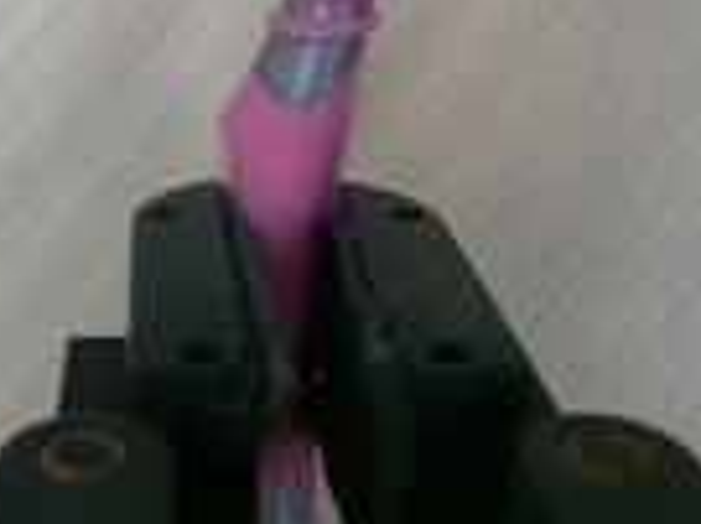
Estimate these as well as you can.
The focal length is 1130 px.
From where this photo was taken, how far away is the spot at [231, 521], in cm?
7 cm
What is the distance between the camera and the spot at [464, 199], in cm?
13 cm
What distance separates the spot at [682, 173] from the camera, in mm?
129 mm
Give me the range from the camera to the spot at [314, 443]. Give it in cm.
10 cm
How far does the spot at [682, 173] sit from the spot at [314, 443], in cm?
6 cm
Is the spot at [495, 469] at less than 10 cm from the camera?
yes
